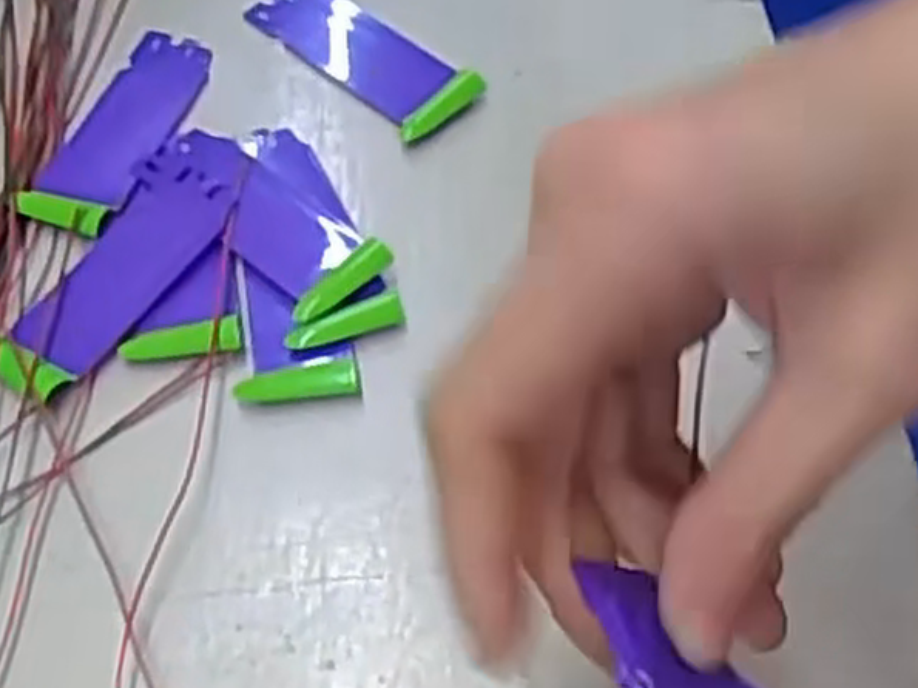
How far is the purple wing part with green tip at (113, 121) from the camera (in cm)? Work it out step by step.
Opposite edges: (196, 41), (50, 225)
Actual span ~ 6.9 cm
Span in the image = sqrt((196 - 50)**2 + (225 - 41)**2) = 235 px
Focal length ~ 1180 px
Distance = focal length * actual span / span in the image = 1180 * 6.9 / 235 = 34.6 cm
